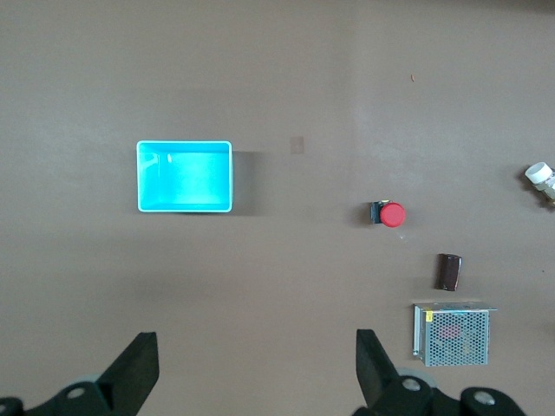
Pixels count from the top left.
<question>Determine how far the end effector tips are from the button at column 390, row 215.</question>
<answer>Estimated at 0.400m.</answer>
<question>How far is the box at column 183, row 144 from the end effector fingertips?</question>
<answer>0.416m from the fingertips.</answer>
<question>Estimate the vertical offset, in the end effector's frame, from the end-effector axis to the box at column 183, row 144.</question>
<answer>The gripper should go 0.135m up.</answer>
